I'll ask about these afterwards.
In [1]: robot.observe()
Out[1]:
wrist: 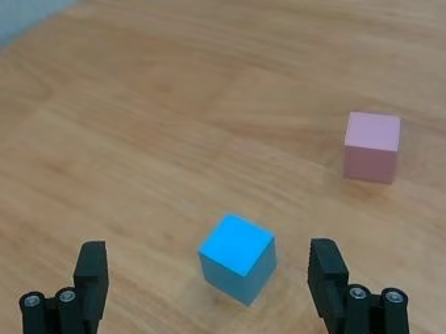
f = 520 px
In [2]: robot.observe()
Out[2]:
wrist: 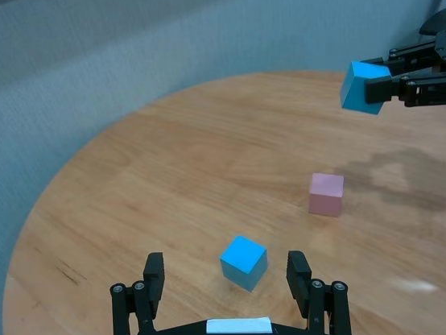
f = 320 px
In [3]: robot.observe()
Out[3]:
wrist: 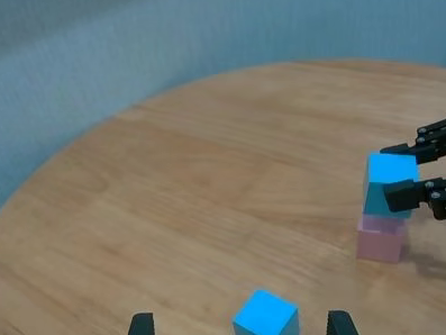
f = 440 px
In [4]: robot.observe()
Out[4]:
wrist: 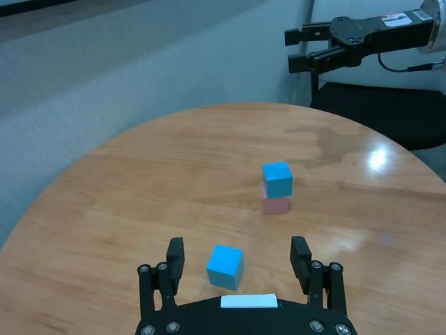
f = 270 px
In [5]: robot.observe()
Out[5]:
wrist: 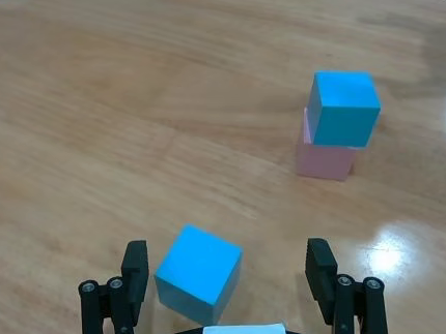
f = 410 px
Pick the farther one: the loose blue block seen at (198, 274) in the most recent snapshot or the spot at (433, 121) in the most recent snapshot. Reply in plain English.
Comparing the spot at (433, 121) in the most recent snapshot and the loose blue block seen at (198, 274) in the most recent snapshot, the more distant object is the spot at (433, 121) in the most recent snapshot.
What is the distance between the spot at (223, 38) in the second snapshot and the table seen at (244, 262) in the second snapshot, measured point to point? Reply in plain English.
In the real scene, the spot at (223, 38) in the second snapshot and the table seen at (244, 262) in the second snapshot are separated by 19.2 in, point to point.
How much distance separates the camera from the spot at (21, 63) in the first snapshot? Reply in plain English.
The scene depth at the spot at (21, 63) in the first snapshot is 18.7 in.
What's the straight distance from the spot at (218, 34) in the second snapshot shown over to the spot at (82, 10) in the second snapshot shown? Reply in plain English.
The estimated distance from the spot at (82, 10) in the second snapshot shown to the spot at (218, 34) in the second snapshot shown is 10.2 in.
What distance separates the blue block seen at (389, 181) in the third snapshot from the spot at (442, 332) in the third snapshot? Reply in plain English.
The straight-line distance between the blue block seen at (389, 181) in the third snapshot and the spot at (442, 332) in the third snapshot is 4.0 in.
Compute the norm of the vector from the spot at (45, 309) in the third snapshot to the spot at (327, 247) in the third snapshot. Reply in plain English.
The spot at (327, 247) in the third snapshot lies at a distance from the spot at (45, 309) in the third snapshot of about 8.9 in.
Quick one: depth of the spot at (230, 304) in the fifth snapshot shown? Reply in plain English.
The scene depth at the spot at (230, 304) in the fifth snapshot shown is 8.0 in.
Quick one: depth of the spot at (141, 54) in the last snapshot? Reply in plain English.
The distance between the lens and the spot at (141, 54) in the last snapshot is 13.2 in.
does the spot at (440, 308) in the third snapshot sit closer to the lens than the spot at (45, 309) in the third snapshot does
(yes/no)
Yes.
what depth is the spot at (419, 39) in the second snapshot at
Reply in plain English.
The estimated depth of the spot at (419, 39) in the second snapshot from the camera is 48.3 in.
